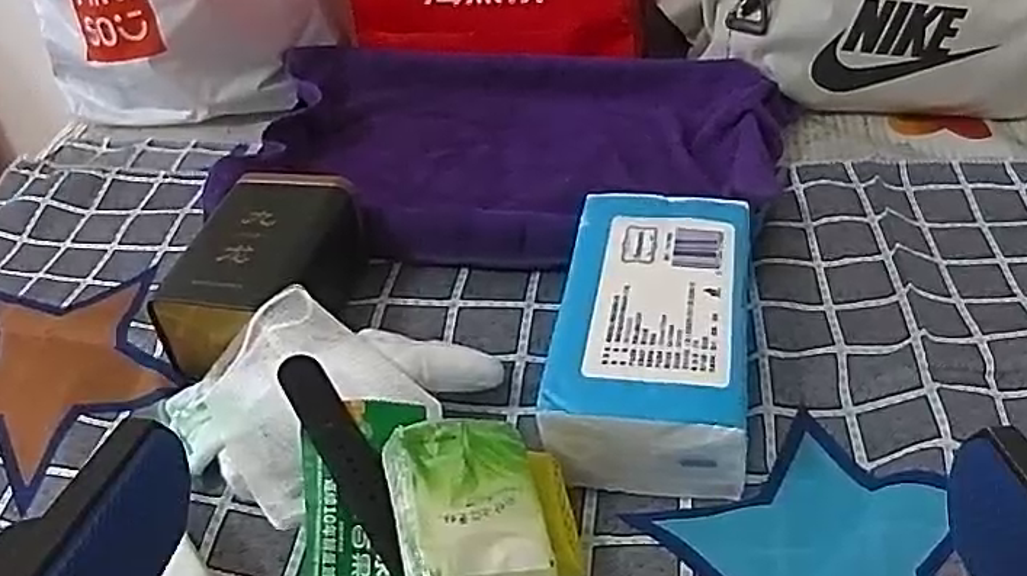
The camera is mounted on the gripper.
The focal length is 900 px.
For the purple fabric tray at (467, 157) to get to the blue tissue pack, it must be dragged across the image to the right.
Pushing the blue tissue pack to the purple fabric tray at (467, 157) moves it, in depth from the camera, farther
For the blue tissue pack versus the purple fabric tray at (467, 157) in the camera frame, the vertical direction is down.
